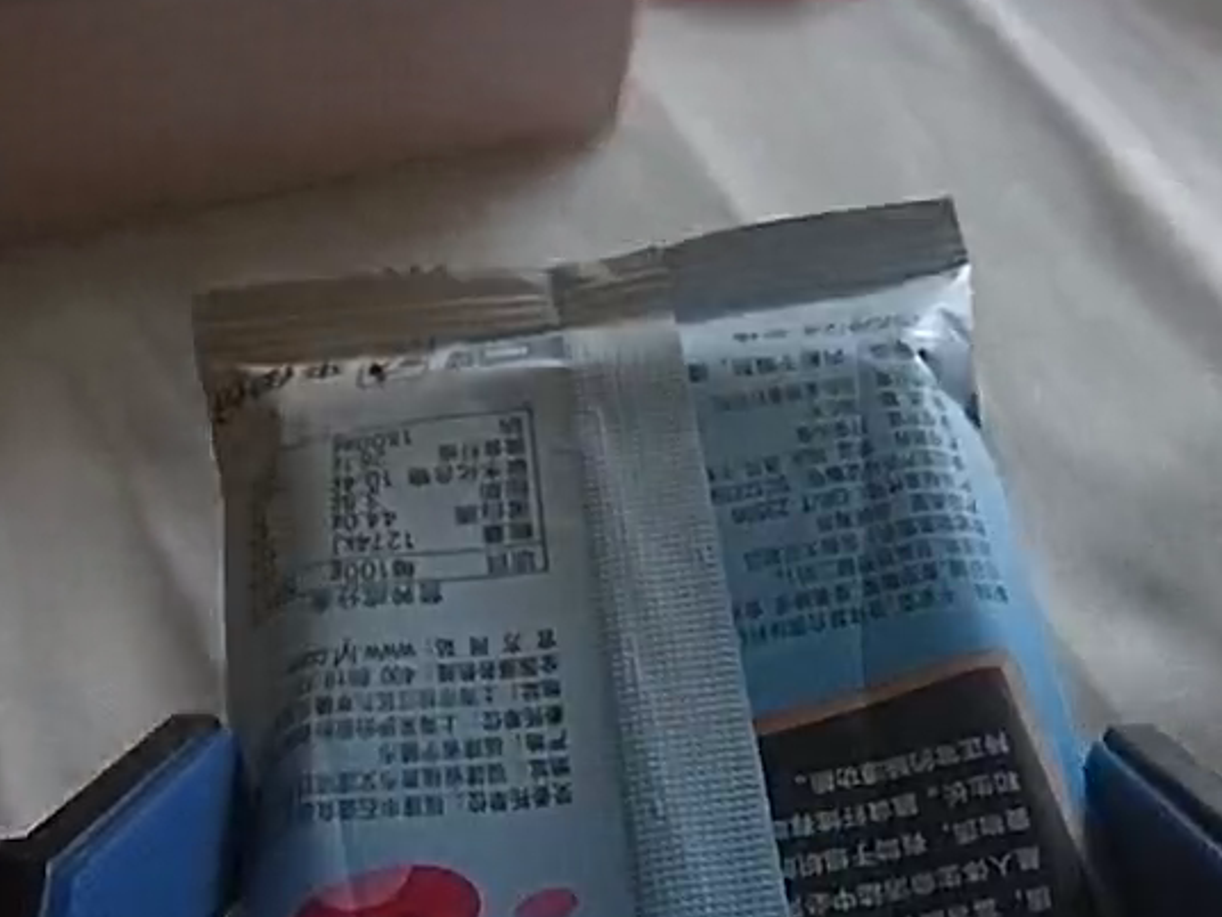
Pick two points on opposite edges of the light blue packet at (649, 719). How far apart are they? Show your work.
Physical size ≈ 6.4 cm
Endpoints: (243, 739), (1060, 700)
Size in pixels = √((1060 − 243)² + (739 − 700)²) = 818 px
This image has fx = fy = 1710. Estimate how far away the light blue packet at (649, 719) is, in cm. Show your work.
Distance from the camera = focal length × physical size ÷ size in pixels = 1710 × 6.4 ÷ 818 = 13.4 cm
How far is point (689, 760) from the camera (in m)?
0.127
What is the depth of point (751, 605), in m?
0.135
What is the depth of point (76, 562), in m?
0.226
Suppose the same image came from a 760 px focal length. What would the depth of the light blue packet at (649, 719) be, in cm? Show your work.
Distance from the camera = focal length × physical size ÷ size in pixels = 760 × 6.4 ÷ 818 = 5.9 cm
